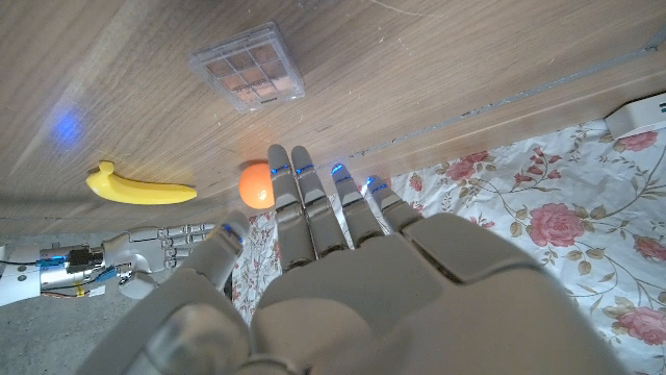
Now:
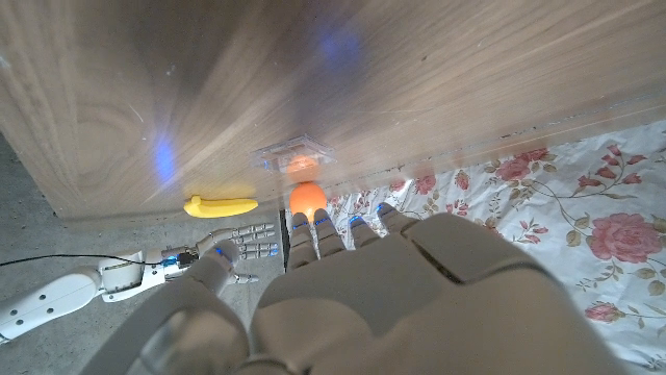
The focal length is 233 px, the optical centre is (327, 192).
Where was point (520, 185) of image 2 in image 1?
[468, 184]
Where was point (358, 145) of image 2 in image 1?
[332, 82]
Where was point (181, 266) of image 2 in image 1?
[73, 268]
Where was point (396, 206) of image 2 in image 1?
hidden
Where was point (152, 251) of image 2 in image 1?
[25, 248]
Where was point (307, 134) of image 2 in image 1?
[274, 25]
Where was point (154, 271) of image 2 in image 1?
[22, 276]
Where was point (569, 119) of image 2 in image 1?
[519, 96]
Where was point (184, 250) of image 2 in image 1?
[81, 248]
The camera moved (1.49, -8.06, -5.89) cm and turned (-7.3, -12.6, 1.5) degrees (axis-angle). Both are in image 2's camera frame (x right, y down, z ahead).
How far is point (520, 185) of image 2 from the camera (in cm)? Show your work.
Same point in image 1: (468, 184)
Lens distortion: small
With the camera's turn undone = (468, 184) rotated by (7.3, 12.6, -1.5) degrees = (553, 144)
Shift in y = 144 − 185 = -41 px
Pixels from centre = 144 − 192 = -48 px
Depth = (focal length × move down − pixels from centre × move ahead) / shift = (233 × (-8.06) − (-48) × (-5.89)) / (-41) = (-1877.98 − 282.72) / (-41) = -2160.7 / (-41) = 52.7 cm
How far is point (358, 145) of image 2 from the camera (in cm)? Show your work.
Same point in image 1: (332, 82)
Lens distortion: small, but non-square pixels can throw off triangulation
Depth by eye ≈ 27.2 cm
